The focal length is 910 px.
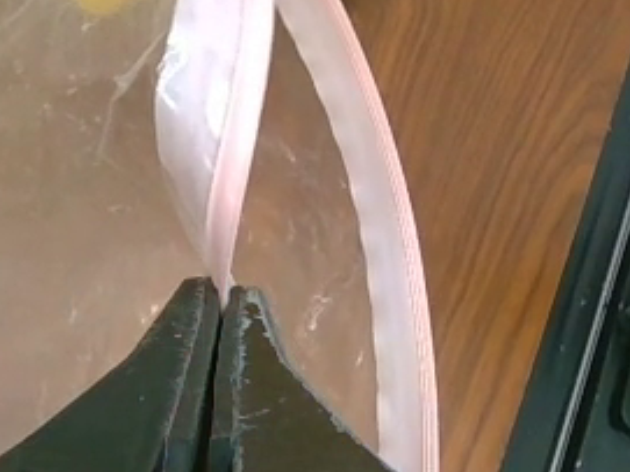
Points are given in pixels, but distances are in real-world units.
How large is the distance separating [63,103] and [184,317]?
20.5 centimetres

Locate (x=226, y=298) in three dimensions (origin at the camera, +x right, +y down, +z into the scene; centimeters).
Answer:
(-1.3, 0.9, 13.8)

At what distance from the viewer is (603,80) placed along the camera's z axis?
0.587m

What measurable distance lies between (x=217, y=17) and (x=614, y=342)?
41.5 cm

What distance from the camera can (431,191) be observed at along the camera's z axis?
494 millimetres

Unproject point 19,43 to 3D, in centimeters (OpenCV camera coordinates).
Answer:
(-10.7, -7.0, 31.8)

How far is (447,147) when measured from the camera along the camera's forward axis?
0.510 metres

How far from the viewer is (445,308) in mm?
471

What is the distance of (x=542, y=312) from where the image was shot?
0.498 m

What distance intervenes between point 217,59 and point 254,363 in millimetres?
53

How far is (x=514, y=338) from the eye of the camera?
19.08 inches

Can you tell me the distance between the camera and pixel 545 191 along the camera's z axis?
53.1cm

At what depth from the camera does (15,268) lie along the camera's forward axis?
0.305m

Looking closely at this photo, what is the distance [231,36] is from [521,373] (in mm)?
370

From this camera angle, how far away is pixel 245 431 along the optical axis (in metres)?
0.091

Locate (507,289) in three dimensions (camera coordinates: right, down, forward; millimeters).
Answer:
(102, 28, 494)

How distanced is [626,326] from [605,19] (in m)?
0.220
